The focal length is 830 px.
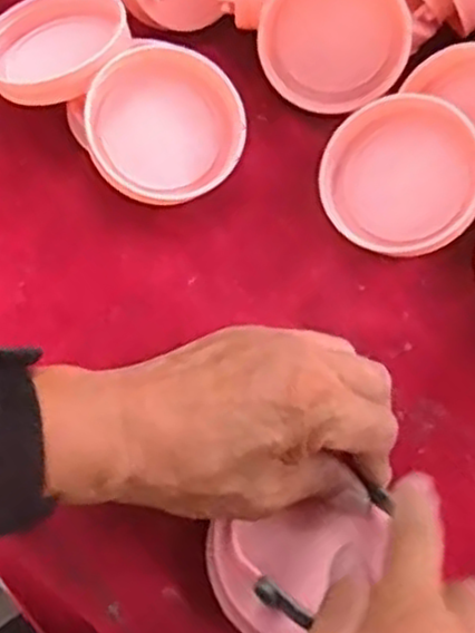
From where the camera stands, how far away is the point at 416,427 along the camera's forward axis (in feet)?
1.479

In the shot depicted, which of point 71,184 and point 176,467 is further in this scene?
point 71,184

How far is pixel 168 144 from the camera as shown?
0.475 m

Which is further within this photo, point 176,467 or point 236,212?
point 236,212

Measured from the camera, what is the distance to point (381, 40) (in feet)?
1.665

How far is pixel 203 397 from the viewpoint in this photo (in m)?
0.350

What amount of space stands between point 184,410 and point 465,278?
0.221 m

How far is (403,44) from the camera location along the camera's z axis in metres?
0.509

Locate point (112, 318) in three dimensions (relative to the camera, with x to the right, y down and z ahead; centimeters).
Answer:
(-6.8, 0.1, 44.6)

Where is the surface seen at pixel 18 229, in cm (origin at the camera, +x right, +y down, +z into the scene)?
(-12.6, -5.0, 46.8)

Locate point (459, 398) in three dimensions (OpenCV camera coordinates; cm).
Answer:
(12.2, 4.5, 46.5)

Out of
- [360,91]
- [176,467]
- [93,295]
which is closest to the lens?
[176,467]

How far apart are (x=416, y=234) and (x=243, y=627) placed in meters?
0.229

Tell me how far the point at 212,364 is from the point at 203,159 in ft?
0.535

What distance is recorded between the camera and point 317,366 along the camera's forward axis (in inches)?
13.96

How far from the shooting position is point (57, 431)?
32.3 cm

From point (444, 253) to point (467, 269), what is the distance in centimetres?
1.6

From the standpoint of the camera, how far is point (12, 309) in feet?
1.455

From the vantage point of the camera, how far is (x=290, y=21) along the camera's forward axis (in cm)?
50.6

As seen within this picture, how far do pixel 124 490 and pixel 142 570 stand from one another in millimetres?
70

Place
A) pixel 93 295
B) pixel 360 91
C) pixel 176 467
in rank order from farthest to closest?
1. pixel 360 91
2. pixel 93 295
3. pixel 176 467

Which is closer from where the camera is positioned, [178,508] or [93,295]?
[178,508]

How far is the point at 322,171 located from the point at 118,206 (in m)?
0.123
